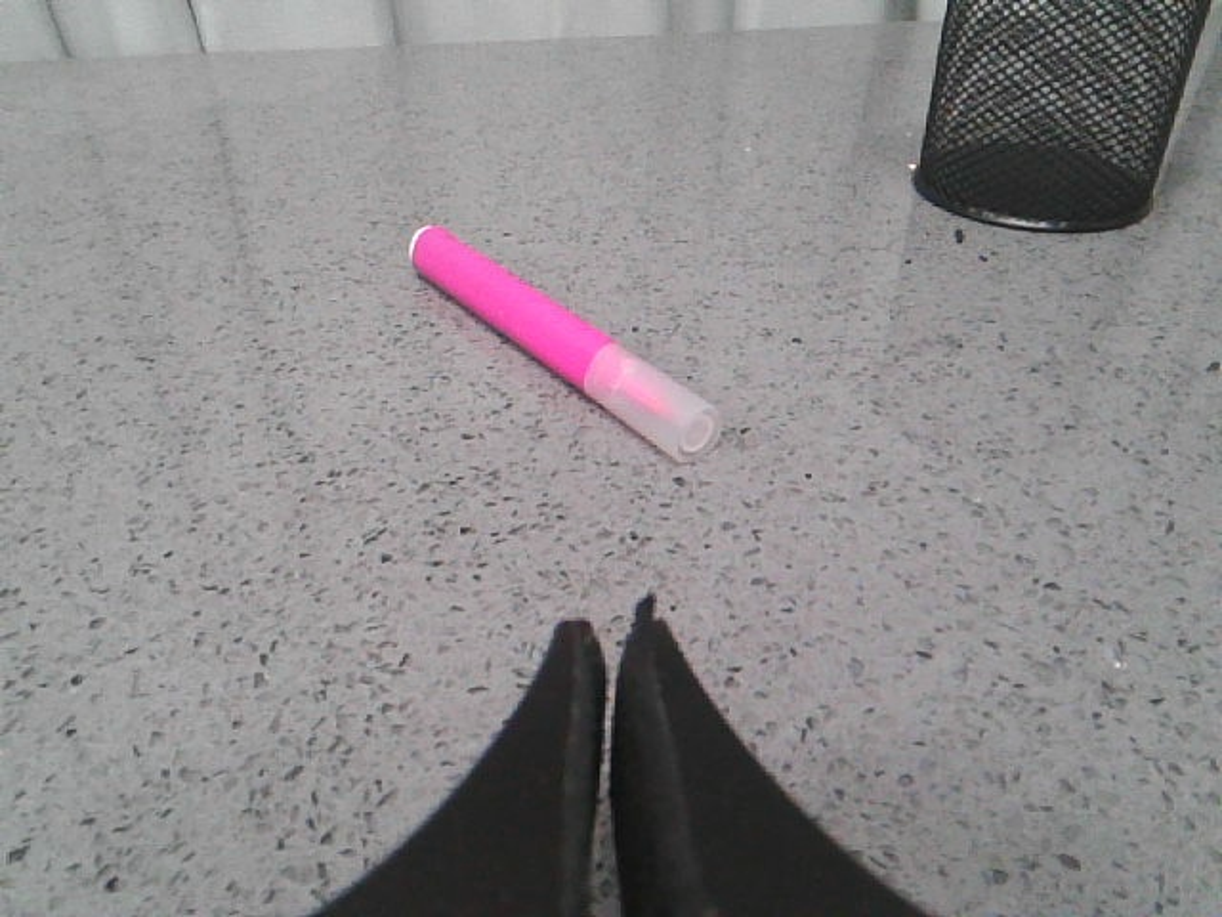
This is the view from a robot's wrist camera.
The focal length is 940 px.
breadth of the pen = 16 millimetres
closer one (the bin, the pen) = the pen
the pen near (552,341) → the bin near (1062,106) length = 188 millimetres
